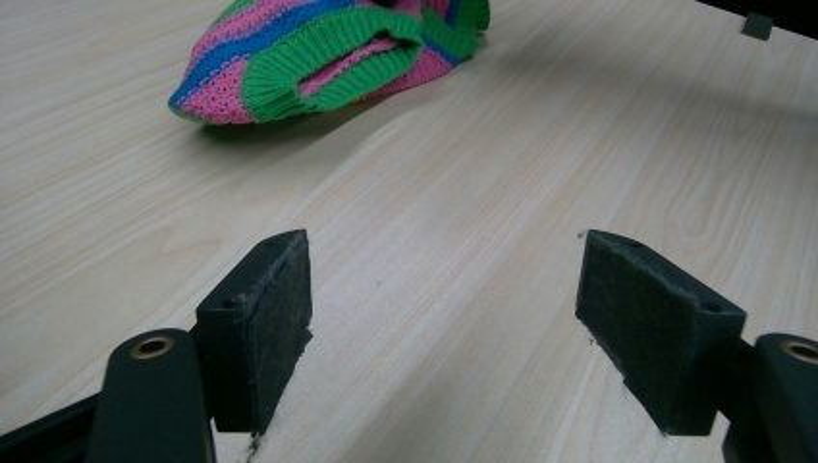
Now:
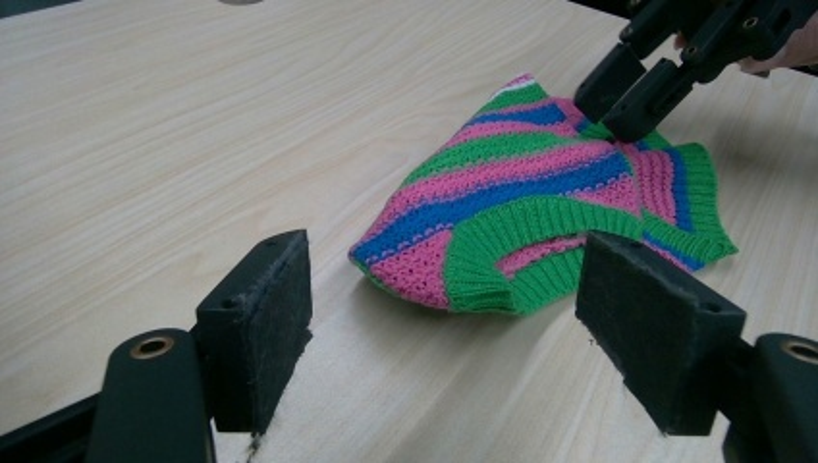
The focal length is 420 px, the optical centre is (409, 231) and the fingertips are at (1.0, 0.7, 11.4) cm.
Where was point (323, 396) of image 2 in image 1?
[308, 381]
